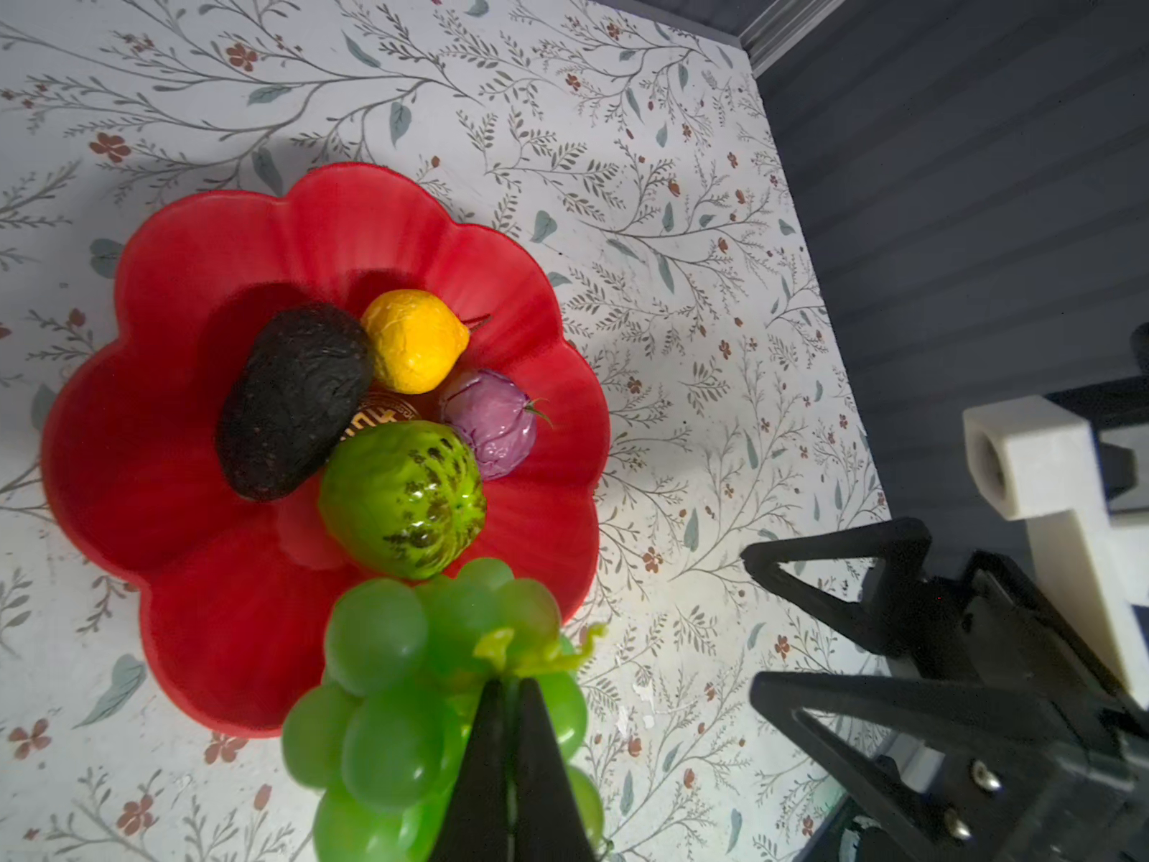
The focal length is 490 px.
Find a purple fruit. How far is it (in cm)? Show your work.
Location: (485, 408)
Edges: (460, 373), (521, 462)
Size in pixels = √((521 − 460)² + (462 − 373)²) = 108 px
True size ≈ 5.5 cm
Depth = focal length × true size ÷ size in pixels = 490 × 5.5 ÷ 108 = 25.0 cm
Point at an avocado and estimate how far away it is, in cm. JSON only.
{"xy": [289, 411], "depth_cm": 20.7}
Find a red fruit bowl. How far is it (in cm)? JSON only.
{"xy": [236, 567], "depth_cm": 21.6}
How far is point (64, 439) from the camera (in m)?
0.169
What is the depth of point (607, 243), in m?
0.398
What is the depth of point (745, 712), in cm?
38.3
